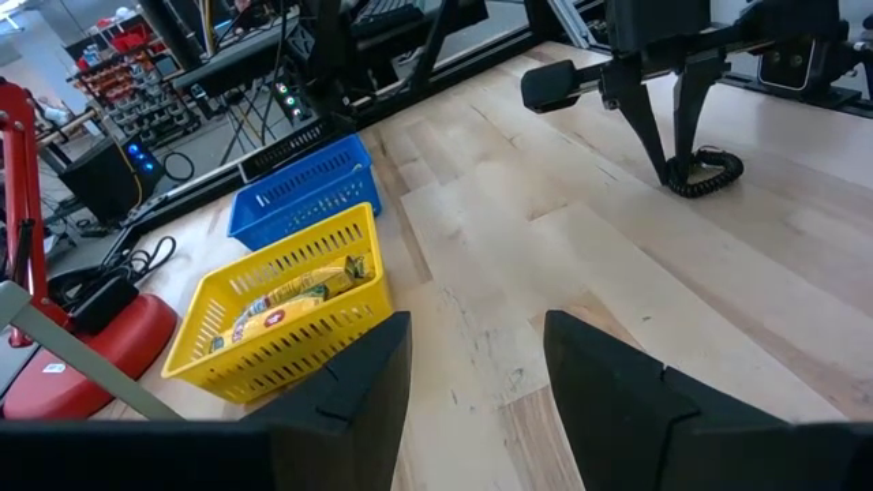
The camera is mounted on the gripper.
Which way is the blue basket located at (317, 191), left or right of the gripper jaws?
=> Left
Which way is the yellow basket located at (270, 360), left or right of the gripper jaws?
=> Left
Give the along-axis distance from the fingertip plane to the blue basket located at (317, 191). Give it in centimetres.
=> 31.1 centimetres
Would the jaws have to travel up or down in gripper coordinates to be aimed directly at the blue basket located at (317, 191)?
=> Down
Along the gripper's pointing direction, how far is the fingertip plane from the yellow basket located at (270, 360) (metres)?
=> 0.150 metres
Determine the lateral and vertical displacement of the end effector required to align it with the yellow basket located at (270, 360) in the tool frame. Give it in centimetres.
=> Left by 12.2 centimetres; down by 11.2 centimetres
